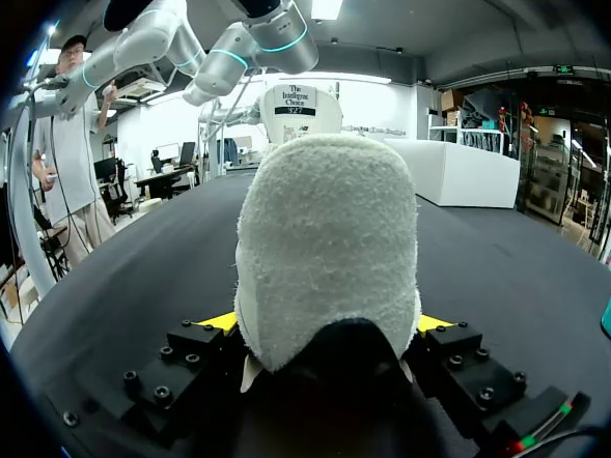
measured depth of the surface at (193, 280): 19 centimetres.
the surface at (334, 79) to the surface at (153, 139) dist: 459 centimetres.
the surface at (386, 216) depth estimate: 6 centimetres.
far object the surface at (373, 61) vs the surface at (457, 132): The surface at (373, 61).
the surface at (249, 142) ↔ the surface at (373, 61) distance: 328 centimetres.
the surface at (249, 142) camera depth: 419 centimetres.
